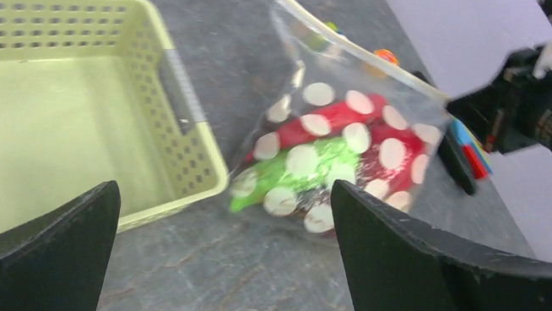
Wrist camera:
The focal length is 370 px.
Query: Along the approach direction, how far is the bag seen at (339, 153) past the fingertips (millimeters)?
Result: 125 mm
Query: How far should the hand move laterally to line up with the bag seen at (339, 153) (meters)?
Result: right by 0.103 m
